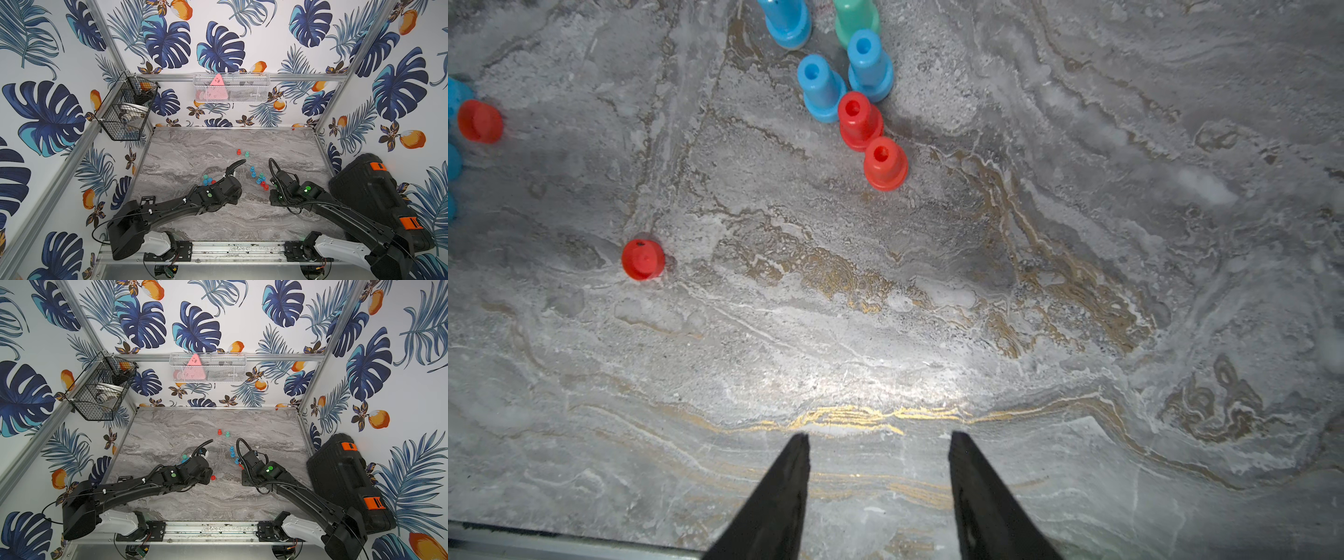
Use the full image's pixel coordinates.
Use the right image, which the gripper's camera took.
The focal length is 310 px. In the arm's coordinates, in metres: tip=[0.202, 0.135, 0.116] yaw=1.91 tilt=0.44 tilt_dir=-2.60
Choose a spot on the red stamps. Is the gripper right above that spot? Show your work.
Red stamps: at (885, 163)
Spot straight below the gripper: (899, 350)
Gap right in the picture: about -0.007 m
Gap up in the picture: about 0.100 m
Picture right, in the arm's axes = (cos(yaw), sin(yaw)) = (cos(1.91), sin(1.91)) = (-0.333, 0.943)
Picture up, in the arm's axes = (-sin(yaw), cos(yaw)) = (-0.943, -0.333)
Move = gap right * picture right + gap up * picture up = -0.007 * (-0.333, 0.943) + 0.100 * (-0.943, -0.333) = (-0.092, -0.040) m
Target = tip + move = (0.202, 0.135) + (-0.092, -0.040) = (0.110, 0.095) m
Length of the move = sqrt((-0.092)^2 + (-0.040)^2) = 0.100 m
Lined up (within 0.02 m)? 0.100 >= 0.02, so no
